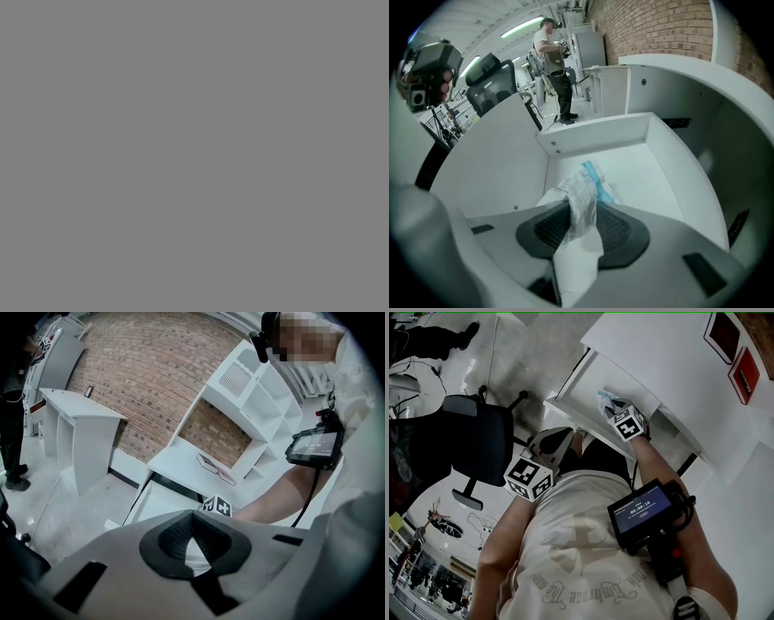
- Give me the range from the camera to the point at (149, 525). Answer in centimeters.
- 6.5 cm.
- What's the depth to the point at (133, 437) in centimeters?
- 86.4 cm.
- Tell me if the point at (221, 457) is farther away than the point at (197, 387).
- Yes.
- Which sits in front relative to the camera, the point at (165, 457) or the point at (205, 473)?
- The point at (165, 457).
